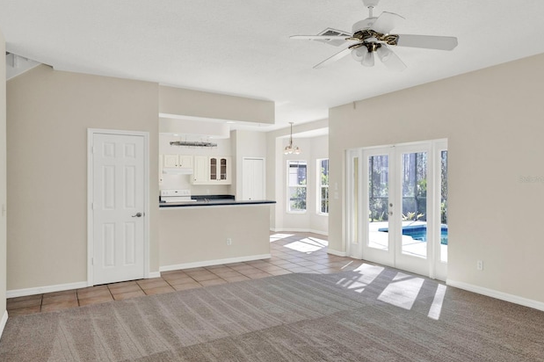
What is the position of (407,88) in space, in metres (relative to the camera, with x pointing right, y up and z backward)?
(1.95, 1.34, -5.43)

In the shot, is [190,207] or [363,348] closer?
[363,348]

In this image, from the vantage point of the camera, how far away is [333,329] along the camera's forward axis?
3.39 meters

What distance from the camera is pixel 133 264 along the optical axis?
5.07 meters

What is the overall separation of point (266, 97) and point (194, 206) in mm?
2068

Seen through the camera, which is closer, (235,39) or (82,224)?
(235,39)

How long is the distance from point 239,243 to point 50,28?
403cm

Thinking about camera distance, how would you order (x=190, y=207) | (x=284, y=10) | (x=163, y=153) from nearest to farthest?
(x=284, y=10) → (x=190, y=207) → (x=163, y=153)

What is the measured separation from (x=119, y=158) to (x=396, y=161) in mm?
4019

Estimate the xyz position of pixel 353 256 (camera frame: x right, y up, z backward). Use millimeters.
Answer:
(1425, -1311, -6561)

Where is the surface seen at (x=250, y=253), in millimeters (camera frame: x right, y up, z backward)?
(-357, -1225, -6339)

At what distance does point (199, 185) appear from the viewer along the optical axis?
924 cm

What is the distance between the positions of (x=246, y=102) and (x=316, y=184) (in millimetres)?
3971

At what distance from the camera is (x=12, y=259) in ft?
14.2

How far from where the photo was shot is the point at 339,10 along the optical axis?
9.76 feet

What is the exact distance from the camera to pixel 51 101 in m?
4.53

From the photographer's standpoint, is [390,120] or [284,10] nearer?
[284,10]

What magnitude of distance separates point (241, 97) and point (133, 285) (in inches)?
127

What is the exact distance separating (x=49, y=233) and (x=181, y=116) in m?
2.32

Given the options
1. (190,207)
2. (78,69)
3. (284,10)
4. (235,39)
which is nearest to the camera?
(284,10)

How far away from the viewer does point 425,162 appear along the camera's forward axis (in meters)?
5.32

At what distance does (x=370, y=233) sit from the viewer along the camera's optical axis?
6.30 metres

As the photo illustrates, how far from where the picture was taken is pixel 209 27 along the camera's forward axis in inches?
130
